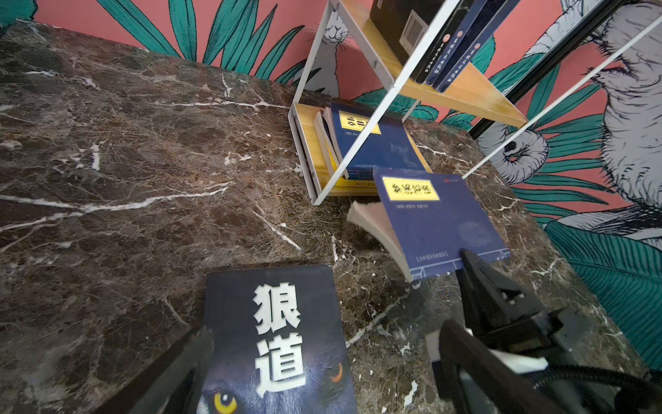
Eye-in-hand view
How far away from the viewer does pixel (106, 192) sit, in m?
0.266 m.
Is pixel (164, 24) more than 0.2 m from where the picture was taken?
Yes.
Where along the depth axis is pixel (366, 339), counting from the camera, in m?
0.291 m.
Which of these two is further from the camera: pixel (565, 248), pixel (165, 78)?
Pixel (565, 248).
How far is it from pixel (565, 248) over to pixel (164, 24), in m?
1.093 m.
